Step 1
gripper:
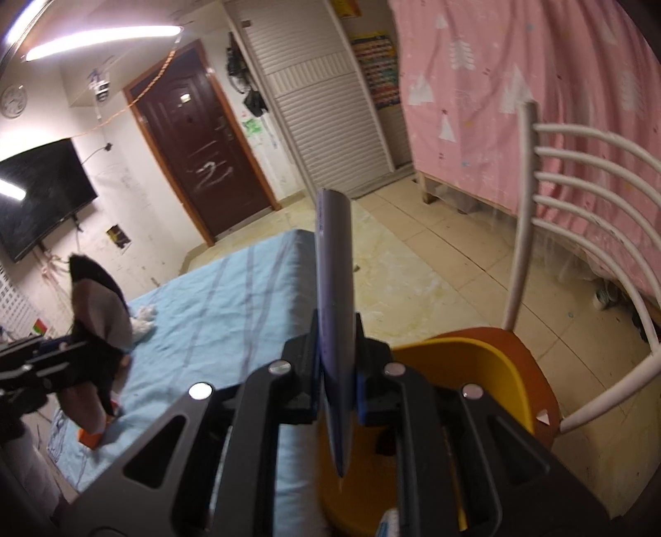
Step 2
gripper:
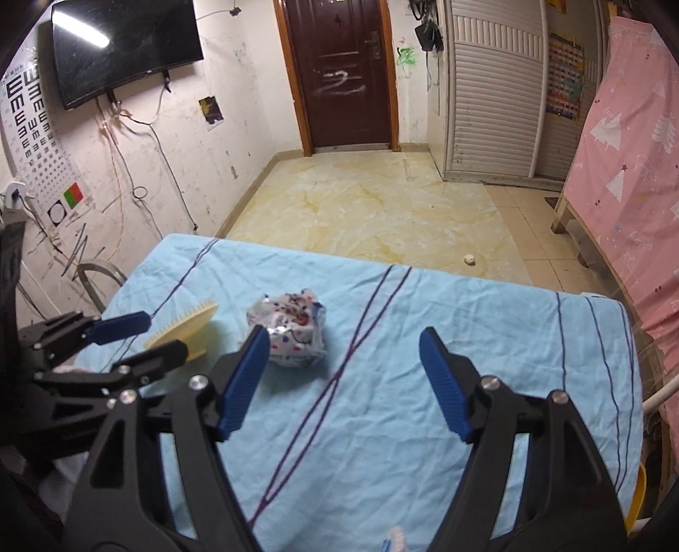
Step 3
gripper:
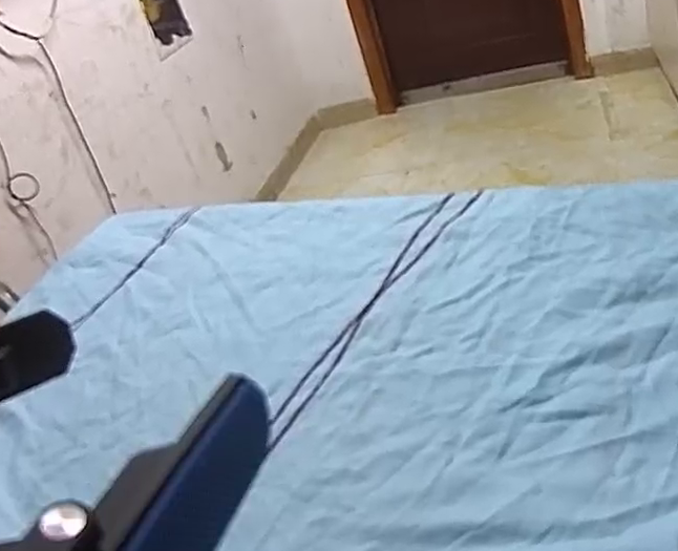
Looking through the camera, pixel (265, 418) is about 118 mm away.
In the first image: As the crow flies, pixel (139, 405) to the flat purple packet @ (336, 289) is 266 mm.
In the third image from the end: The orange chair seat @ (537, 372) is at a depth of 325 mm.
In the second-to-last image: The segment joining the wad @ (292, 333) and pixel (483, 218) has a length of 1586 mm.
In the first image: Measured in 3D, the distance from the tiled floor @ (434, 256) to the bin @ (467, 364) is 1099 mm.
